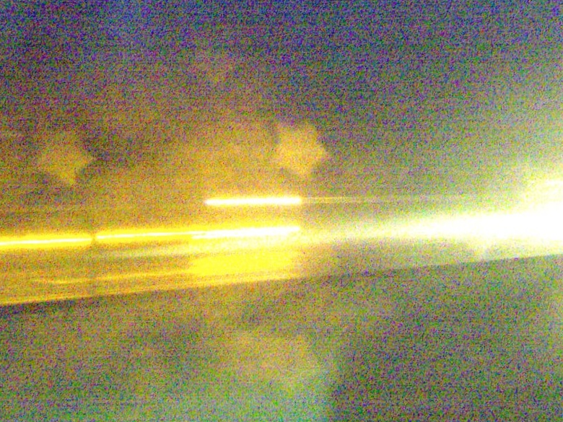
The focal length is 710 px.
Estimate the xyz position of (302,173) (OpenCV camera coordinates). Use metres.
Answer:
(1.16, -2.07, 40.20)

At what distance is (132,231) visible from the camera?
1576cm

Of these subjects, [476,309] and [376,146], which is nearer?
[476,309]

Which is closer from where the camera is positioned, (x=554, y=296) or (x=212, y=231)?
(x=554, y=296)

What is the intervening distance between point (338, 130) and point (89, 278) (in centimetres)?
3180

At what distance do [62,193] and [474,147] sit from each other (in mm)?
40307

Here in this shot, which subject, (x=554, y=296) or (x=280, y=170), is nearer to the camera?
(x=554, y=296)

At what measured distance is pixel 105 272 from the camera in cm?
1525

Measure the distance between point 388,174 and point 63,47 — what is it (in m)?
20.5

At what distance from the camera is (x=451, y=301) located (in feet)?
12.1

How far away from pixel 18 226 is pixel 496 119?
47895mm

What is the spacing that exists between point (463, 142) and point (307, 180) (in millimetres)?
16155

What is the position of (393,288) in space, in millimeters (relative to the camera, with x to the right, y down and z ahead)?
(535, 353, 3492)

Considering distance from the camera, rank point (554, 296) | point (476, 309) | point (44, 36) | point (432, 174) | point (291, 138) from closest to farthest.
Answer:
point (476, 309)
point (554, 296)
point (44, 36)
point (291, 138)
point (432, 174)

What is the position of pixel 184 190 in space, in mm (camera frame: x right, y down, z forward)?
(-2250, -462, 16362)

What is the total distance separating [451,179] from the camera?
4664 cm

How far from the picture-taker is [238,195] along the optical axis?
677 inches

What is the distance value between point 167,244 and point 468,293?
42.5 feet

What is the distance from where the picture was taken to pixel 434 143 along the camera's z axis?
49465 mm

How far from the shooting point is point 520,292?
157 inches

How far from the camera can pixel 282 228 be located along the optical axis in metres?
17.9

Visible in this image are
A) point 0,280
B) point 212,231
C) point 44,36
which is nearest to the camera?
point 0,280

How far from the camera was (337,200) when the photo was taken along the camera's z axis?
3707 cm
